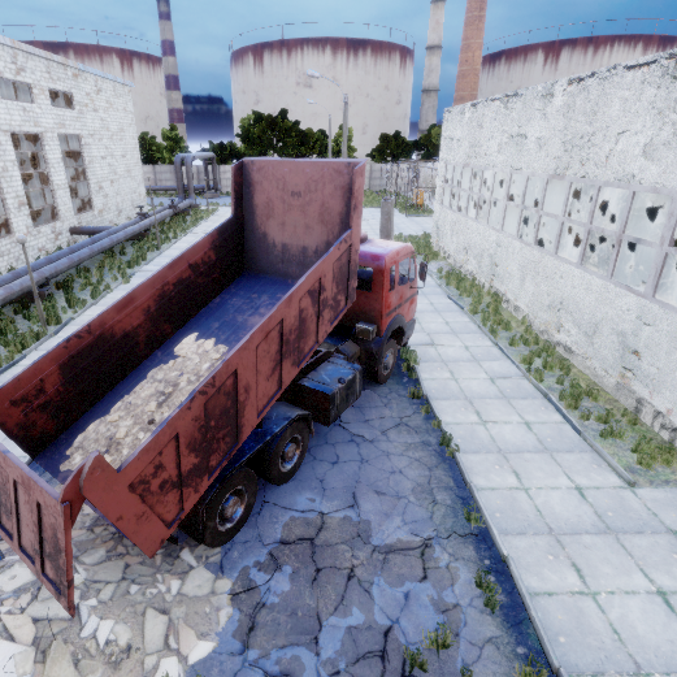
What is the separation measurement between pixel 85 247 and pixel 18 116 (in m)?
7.89

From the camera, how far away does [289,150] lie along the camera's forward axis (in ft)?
178

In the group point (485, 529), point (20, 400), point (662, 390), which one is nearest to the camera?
point (20, 400)

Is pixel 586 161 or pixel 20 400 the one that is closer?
pixel 20 400

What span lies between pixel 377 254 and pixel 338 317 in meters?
2.58

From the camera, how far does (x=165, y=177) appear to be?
174 feet

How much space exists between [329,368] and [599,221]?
18777mm

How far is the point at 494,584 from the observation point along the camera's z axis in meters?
6.43

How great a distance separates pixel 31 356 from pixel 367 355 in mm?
10526

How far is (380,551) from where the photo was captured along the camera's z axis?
6.99m

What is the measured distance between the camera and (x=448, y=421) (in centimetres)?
1029

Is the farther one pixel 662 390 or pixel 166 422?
pixel 662 390

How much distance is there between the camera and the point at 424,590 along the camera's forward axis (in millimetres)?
6491

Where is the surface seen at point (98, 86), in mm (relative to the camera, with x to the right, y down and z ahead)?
(-17967, -18850, 28507)

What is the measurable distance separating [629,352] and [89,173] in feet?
106

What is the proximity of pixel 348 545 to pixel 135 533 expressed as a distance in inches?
140

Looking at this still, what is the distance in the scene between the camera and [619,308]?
36.5ft

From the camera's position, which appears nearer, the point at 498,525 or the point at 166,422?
the point at 166,422

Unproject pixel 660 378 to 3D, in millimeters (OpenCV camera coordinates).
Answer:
(7201, 854, 10026)

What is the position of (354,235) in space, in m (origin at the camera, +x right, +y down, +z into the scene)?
(0.27, -1.96, 7.77)

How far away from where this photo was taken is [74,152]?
2721 cm

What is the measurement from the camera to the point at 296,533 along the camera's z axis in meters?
7.26

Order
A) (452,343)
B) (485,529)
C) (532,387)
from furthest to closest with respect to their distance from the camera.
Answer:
(452,343) → (532,387) → (485,529)
